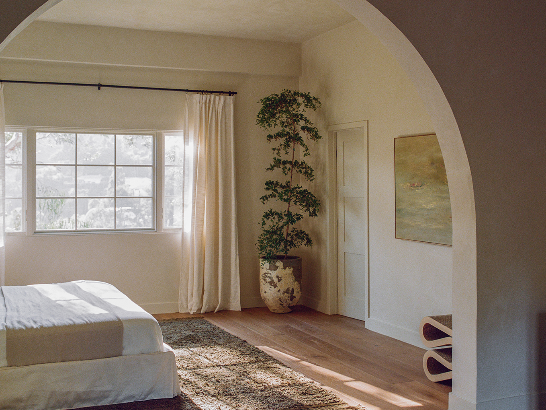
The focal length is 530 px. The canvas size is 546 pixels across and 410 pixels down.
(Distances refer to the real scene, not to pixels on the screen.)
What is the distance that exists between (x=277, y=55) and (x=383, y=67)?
1717 millimetres

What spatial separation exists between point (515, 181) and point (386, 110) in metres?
2.10

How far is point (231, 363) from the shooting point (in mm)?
4221

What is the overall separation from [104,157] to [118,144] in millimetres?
210

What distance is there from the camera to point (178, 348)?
4649mm

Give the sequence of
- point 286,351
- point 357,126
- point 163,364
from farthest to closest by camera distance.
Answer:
1. point 357,126
2. point 286,351
3. point 163,364

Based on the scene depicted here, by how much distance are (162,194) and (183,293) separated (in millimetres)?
1176

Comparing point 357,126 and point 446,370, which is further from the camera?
point 357,126

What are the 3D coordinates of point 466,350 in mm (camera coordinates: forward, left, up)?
(3155, -1145, -858)

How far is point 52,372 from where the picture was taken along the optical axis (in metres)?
3.18

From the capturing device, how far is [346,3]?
301cm

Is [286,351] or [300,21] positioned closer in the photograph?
[286,351]

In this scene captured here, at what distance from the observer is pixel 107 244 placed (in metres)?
5.96

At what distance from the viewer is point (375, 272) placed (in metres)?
5.36

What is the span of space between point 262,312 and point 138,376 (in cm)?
299

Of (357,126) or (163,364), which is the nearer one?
(163,364)

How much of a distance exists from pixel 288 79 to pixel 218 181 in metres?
1.58

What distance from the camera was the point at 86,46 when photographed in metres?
5.67

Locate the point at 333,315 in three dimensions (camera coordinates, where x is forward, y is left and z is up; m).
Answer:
(6.05, -0.69, -1.25)

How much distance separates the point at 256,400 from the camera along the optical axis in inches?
136

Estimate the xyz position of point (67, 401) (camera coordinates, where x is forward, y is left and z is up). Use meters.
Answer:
(3.24, 1.24, -1.18)

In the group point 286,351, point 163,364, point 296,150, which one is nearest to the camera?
point 163,364

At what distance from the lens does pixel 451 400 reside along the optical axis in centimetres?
327
